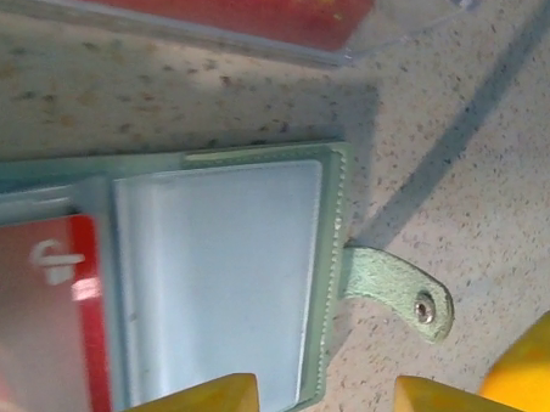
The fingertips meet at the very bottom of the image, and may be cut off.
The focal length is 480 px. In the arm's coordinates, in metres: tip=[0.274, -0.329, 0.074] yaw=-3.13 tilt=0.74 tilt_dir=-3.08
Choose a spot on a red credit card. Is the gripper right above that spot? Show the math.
Red credit card: pixel (3, 350)
Spot straight below the gripper: (191, 288)
Offset right in the picture: about -0.045 m
Offset up in the picture: about 0.006 m, after correcting for the viewing angle (in raw pixels, the point is below the landing spot)
Picture right, in the arm's axes = (cos(yaw), sin(yaw)) = (cos(-3.13), sin(-3.13)) = (-1.000, -0.012)
Picture up, in the arm's axes = (-sin(yaw), cos(yaw)) = (0.012, -1.000)
Move = offset right * picture right + offset up * picture up = -0.045 * (-1.000, -0.012) + 0.006 * (0.012, -1.000) = (0.045, -0.005) m
New position = tip + move = (0.274, -0.329) + (0.045, -0.005) = (0.319, -0.334) m
Distance to move = sqrt(0.045^2 + (-0.005)^2) = 0.045 m
Lined up (within 0.02 m)? 0.045 >= 0.02, so no
